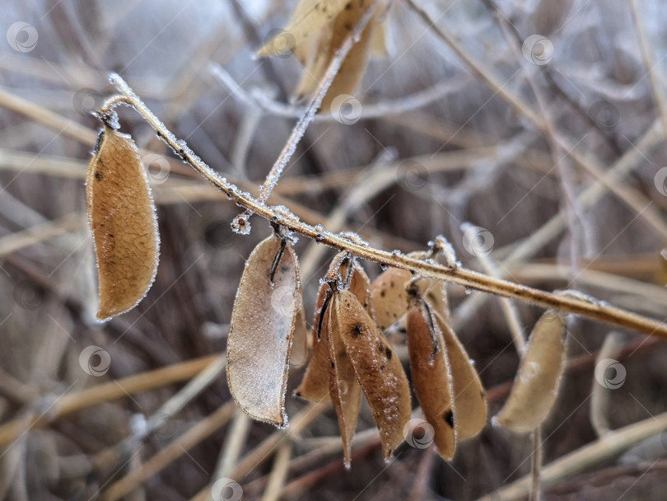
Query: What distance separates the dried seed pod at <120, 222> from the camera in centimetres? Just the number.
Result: 10.3
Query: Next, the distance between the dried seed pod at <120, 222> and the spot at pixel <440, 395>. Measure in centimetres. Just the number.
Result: 5.0
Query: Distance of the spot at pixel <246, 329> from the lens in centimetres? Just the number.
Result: 10.2
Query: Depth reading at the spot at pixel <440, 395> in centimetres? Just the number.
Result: 10.8
